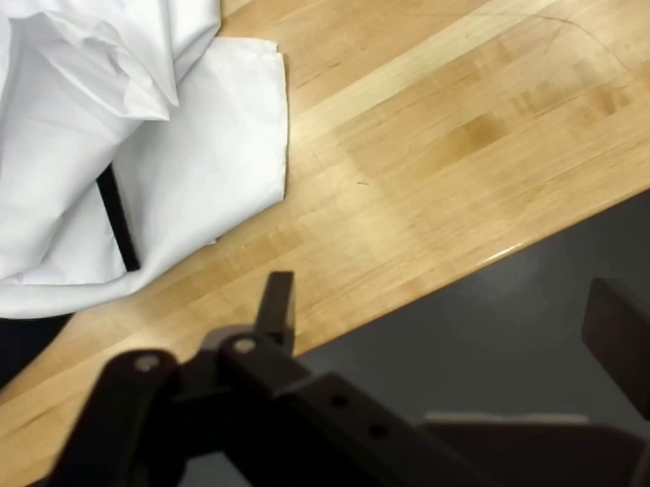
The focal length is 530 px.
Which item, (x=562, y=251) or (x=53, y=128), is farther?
(x=562, y=251)

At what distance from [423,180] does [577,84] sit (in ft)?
0.490

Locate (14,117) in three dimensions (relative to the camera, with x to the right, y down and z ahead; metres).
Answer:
(-0.248, -0.101, 0.436)

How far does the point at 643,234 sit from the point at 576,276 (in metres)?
0.195

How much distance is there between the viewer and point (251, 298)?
0.531 metres

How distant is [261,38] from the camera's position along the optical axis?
18.37 inches

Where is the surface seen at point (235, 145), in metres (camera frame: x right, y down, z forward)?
(-0.080, -0.089, 0.484)

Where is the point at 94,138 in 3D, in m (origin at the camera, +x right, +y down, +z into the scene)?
(-0.186, -0.085, 0.437)

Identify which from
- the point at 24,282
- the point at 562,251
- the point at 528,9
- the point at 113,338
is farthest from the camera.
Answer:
the point at 562,251

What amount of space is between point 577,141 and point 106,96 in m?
0.390

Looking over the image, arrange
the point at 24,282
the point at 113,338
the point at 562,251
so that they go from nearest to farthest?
the point at 24,282 < the point at 113,338 < the point at 562,251

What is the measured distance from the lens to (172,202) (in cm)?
50.1

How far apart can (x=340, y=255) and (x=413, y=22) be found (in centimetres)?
21.6

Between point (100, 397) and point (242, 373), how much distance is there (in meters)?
0.025

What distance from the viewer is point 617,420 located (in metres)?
1.474

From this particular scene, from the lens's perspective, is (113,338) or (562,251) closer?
(113,338)

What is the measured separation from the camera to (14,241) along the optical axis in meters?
0.468

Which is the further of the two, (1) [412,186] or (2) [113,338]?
(2) [113,338]

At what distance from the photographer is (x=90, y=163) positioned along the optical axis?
1.467 ft

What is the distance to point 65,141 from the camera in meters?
0.439

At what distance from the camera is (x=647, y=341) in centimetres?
12.6

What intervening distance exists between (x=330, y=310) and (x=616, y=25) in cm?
35.1

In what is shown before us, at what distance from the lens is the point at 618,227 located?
1339 mm
